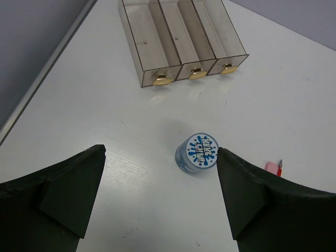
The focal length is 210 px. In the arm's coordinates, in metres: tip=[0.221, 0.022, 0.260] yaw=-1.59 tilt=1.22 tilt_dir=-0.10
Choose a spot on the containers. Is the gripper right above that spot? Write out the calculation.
Containers: pixel (181, 37)
Going straight down, the gripper lands at: (135, 180)
Gap right in the image ≈ 0.089 m
Gap up in the image ≈ 0.339 m
Image right, in the arm's axes = (cos(yaw), sin(yaw)) = (cos(-1.59), sin(-1.59)) = (-0.019, -1.000)
Image up, in the arm's axes = (-sin(yaw), cos(yaw)) = (1.000, -0.019)
Move = gap right × image right + gap up × image up = 0.089 × (-0.019, -1.000) + 0.339 × (1.000, -0.019) = (0.337, -0.095) m
Target = tip + move = (0.221, 0.022) + (0.337, -0.095) = (0.558, -0.073) m
Distance to move = √(0.337² + (-0.095)²) = 0.350 m
Lined up (within 0.02 m)? 0.350 ≥ 0.02, so no
